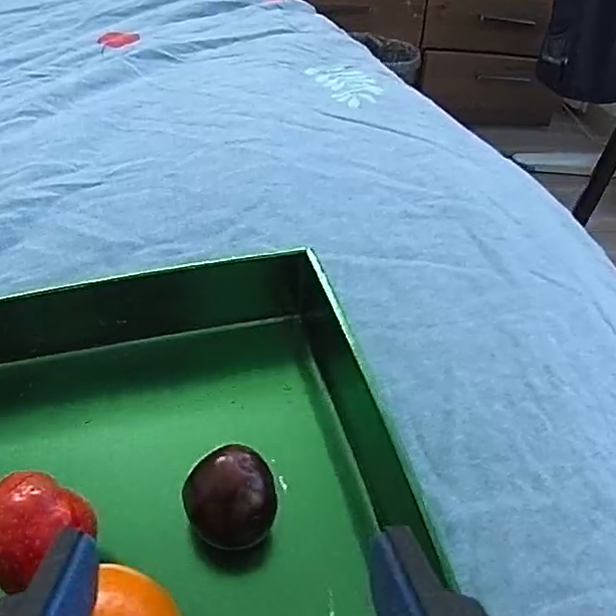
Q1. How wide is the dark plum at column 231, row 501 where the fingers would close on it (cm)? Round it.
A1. 3

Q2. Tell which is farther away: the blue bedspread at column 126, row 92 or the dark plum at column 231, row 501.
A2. blue bedspread

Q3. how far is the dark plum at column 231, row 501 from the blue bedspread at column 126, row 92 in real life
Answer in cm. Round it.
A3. 35

